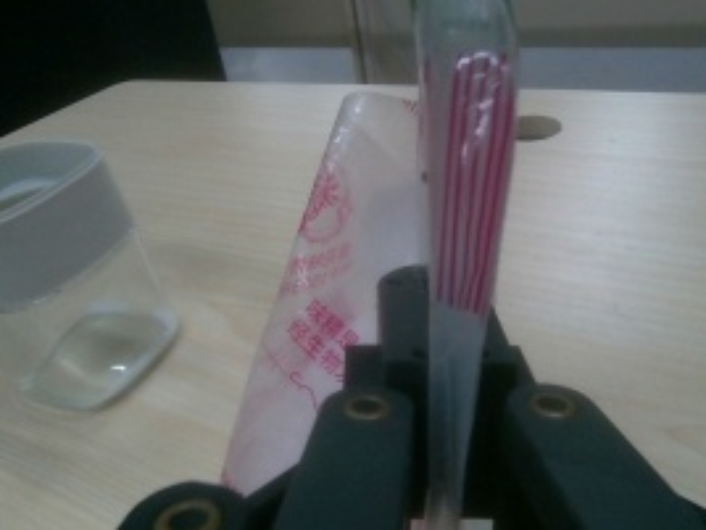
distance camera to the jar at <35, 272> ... 9 inches.
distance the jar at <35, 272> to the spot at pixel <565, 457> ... 9 inches.
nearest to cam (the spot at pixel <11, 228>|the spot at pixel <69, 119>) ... The spot at pixel <11, 228>.
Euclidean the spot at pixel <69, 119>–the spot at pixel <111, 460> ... 20 inches.
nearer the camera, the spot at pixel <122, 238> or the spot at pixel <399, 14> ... The spot at pixel <122, 238>.
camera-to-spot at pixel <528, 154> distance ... 16 inches.
